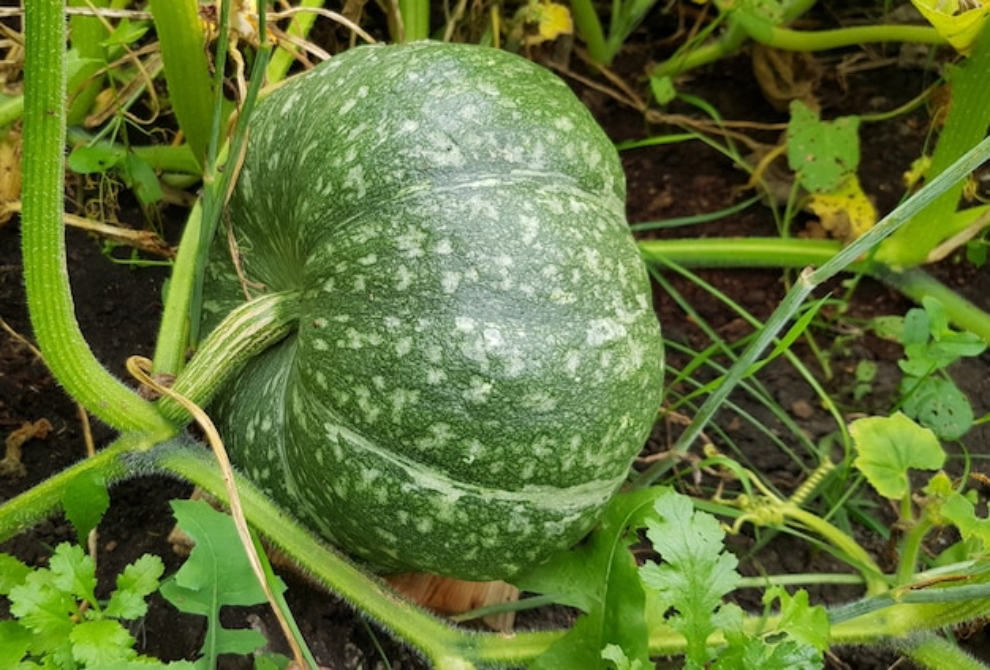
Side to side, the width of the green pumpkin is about 24.0 cm.
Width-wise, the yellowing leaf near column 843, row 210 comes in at 4.2 cm.
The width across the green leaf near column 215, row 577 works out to 4.8 cm.
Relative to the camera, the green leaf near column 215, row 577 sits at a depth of 62.2 cm.
